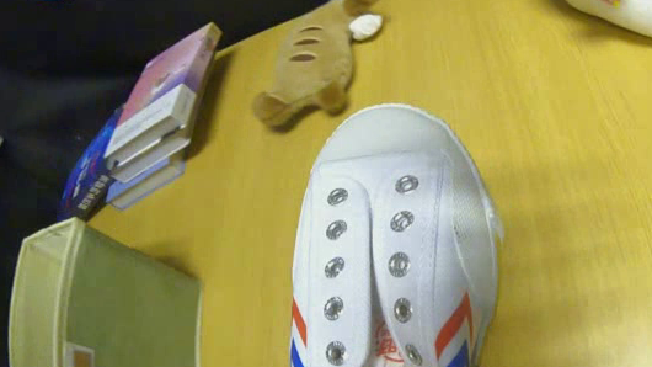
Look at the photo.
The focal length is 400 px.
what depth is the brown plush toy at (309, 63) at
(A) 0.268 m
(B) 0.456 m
B
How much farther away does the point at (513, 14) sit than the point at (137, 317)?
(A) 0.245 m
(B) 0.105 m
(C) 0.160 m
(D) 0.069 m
B
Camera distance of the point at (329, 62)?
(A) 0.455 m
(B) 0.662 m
A
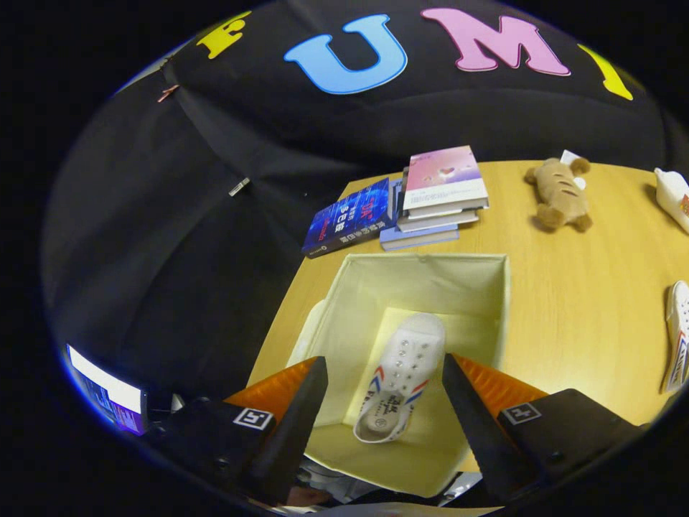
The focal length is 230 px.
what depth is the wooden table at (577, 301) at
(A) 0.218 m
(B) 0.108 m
A
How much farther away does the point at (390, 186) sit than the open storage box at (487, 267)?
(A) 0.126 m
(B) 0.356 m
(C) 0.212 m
B
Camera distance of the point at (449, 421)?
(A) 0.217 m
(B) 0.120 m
A
